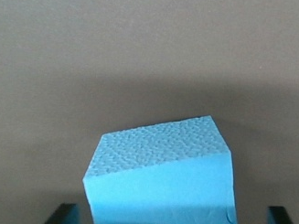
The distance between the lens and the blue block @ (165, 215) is 139 mm.
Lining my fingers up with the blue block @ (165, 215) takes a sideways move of 2 mm left.
